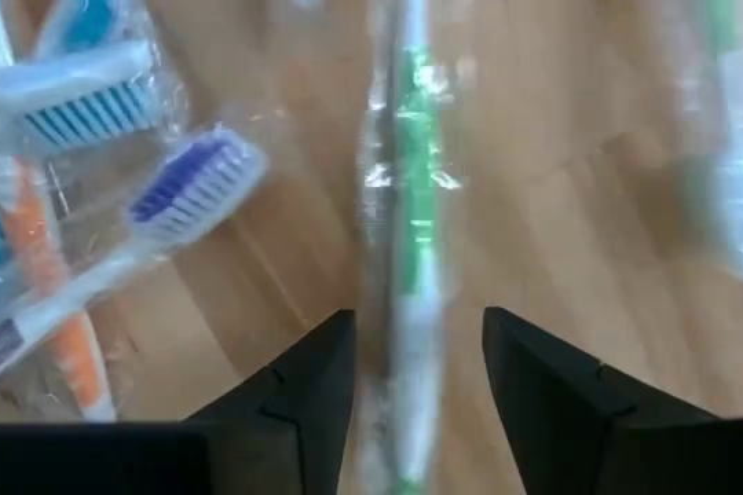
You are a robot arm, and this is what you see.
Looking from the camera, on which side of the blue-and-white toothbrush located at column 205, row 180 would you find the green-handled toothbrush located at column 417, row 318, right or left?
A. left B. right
B
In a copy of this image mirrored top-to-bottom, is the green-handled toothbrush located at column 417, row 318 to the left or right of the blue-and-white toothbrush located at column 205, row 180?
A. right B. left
A
